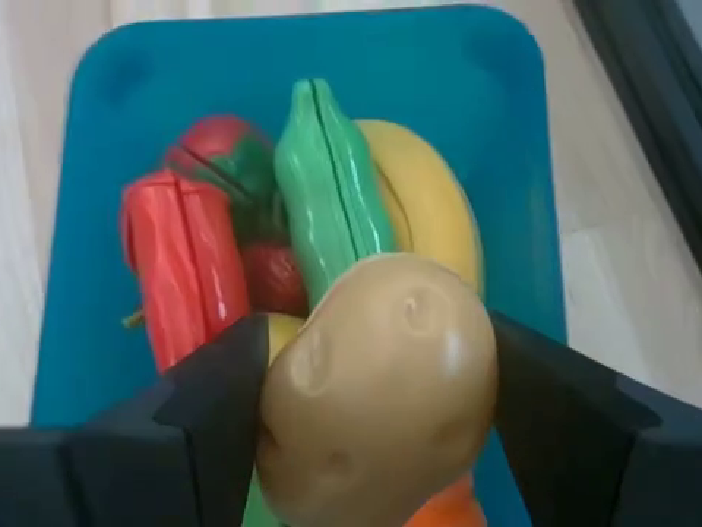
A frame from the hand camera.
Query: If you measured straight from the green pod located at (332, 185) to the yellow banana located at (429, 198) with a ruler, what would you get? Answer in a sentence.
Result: The distance is about 1.2in.
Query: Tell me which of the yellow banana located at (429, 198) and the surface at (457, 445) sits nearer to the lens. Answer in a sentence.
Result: Pretty sure it's the surface at (457, 445).
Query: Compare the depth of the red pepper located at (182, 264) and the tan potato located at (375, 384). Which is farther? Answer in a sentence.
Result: The red pepper is further.
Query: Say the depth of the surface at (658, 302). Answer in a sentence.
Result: The depth is 7.0in.
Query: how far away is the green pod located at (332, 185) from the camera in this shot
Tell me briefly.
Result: About 5.2in from the camera.
